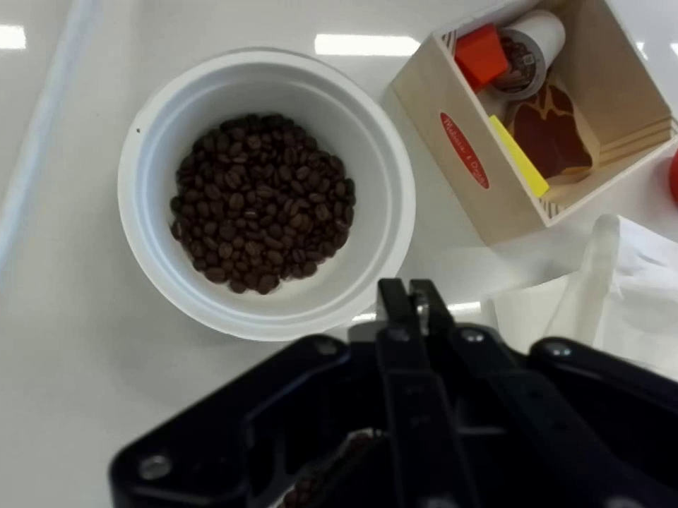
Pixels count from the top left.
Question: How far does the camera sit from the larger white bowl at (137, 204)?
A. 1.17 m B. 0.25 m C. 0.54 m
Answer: B. 0.25 m

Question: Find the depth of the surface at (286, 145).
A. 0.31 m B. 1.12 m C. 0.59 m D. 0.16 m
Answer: A. 0.31 m

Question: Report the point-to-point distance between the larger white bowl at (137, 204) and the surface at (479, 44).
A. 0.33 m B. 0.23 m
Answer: B. 0.23 m

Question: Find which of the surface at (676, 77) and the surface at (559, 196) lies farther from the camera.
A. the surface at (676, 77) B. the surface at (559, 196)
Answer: A. the surface at (676, 77)

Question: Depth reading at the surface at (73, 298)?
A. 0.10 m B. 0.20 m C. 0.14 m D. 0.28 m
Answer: D. 0.28 m

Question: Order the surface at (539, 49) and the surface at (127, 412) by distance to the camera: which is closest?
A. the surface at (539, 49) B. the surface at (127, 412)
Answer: B. the surface at (127, 412)

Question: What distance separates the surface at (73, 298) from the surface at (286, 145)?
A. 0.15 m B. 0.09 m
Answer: A. 0.15 m

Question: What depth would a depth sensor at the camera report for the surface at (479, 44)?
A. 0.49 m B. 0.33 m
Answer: B. 0.33 m

